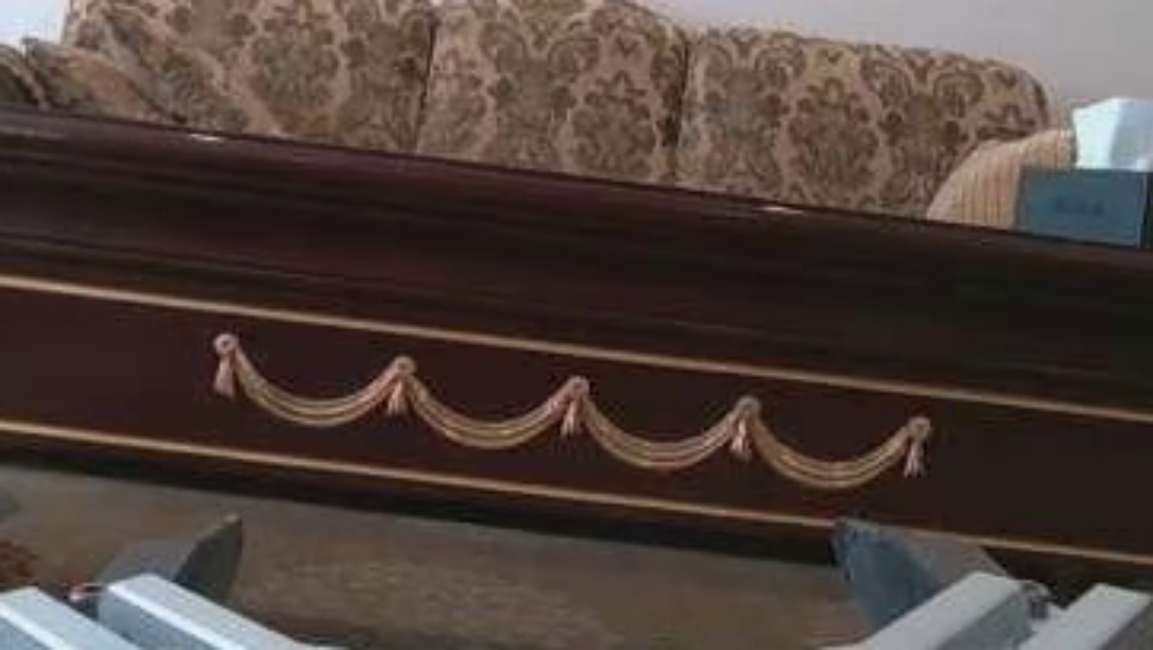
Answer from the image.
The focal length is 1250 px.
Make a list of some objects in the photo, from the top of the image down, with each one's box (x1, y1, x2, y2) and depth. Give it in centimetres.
- brown patterned cushion: [675, 29, 1048, 213], 252.4 cm
- brown patterned cushion: [22, 38, 178, 124], 202.0 cm
- brown patterned cushion: [927, 127, 1077, 229], 230.3 cm

